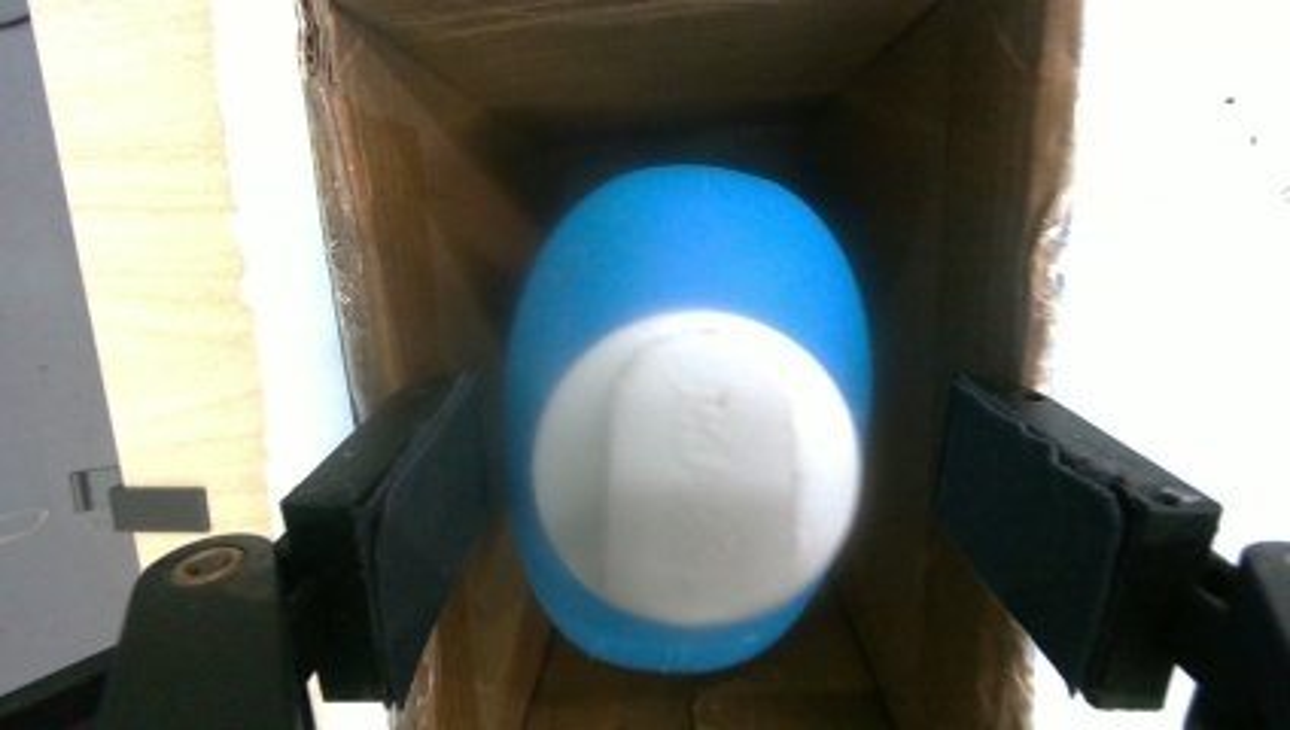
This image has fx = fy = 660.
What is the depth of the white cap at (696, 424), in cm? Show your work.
Physical size ≈ 3.0 cm
Edges: (696, 311), (696, 625)
Size in the image = 625 − 311 = 314 px
Depth = focal length × physical size ÷ size in the image = 660 × 3.0 ÷ 314 = 6.3 cm
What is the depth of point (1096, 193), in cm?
24.1
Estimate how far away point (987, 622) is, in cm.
9.0
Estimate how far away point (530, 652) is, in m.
0.165
